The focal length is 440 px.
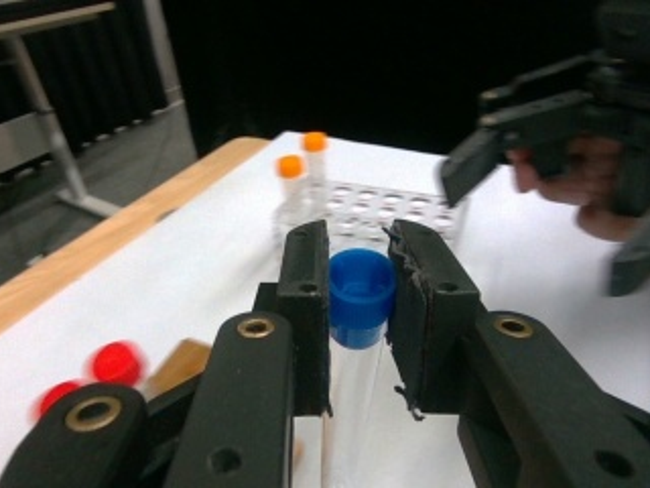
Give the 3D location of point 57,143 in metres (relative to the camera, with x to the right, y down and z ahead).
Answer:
(-0.991, -0.373, 1.609)

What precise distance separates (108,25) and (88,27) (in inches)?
4.66

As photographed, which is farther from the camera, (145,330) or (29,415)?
(145,330)

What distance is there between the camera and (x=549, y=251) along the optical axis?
433 millimetres

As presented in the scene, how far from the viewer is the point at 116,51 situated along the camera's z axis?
2.23 metres

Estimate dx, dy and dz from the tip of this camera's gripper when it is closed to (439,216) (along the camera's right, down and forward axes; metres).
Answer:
(0.088, -0.031, 0.257)

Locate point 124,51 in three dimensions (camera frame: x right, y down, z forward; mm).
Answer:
(-1046, -1004, 2275)

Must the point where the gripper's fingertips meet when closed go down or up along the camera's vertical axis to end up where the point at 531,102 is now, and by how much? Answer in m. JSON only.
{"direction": "up", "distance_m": 0.084}

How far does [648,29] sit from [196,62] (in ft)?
4.67

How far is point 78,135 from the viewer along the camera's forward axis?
2.17m

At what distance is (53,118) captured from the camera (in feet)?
5.16

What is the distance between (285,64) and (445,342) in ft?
4.20

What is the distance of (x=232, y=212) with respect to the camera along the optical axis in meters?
0.52

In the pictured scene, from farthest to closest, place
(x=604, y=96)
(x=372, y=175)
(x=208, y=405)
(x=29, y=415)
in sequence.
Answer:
1. (x=372, y=175)
2. (x=29, y=415)
3. (x=604, y=96)
4. (x=208, y=405)

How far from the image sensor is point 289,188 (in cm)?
35.9

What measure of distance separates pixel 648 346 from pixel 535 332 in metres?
0.35

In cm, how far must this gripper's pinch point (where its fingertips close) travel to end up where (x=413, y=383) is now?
3.7

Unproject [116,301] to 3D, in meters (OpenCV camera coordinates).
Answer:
(-0.193, 0.054, 0.405)

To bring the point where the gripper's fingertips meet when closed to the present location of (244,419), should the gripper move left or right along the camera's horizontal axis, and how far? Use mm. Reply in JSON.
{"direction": "left", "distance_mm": 17}

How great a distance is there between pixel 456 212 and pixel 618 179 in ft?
0.49

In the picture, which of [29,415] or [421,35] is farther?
[421,35]

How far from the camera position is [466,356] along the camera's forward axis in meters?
0.07

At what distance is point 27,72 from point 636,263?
5.937 feet

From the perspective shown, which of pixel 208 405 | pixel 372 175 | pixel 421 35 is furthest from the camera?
pixel 421 35

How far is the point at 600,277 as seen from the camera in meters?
0.40

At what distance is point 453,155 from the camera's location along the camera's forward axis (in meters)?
0.23

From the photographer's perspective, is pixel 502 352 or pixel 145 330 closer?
pixel 502 352
